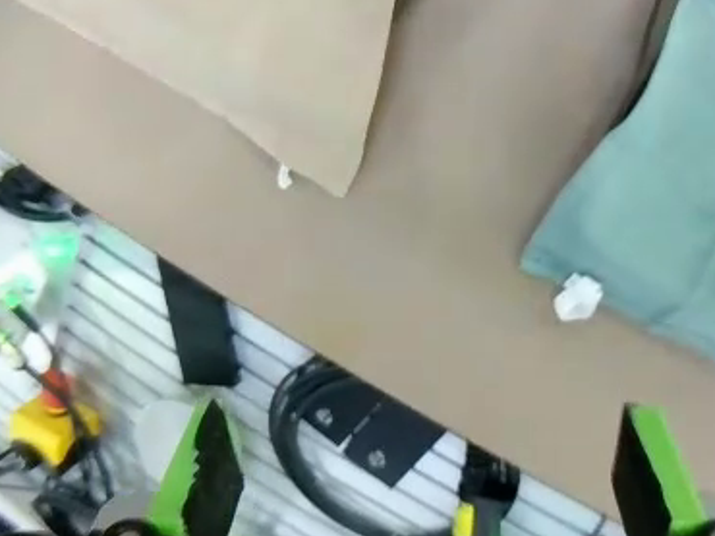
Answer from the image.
As far as I can tell, the spot at x=151, y=476 is 75.6 cm from the camera.
As far as I can tell, the spot at x=632, y=219 is 34.4 cm from the camera.
As far as I can tell, the spot at x=221, y=326 is 64.8 cm from the camera.
As far as I can tell, the spot at x=598, y=451 is 41.9 cm from the camera.
As far as I can tell, the spot at x=358, y=159 is 40.2 cm from the camera.
As far as I can tell, the spot at x=557, y=424 is 42.1 cm from the camera.
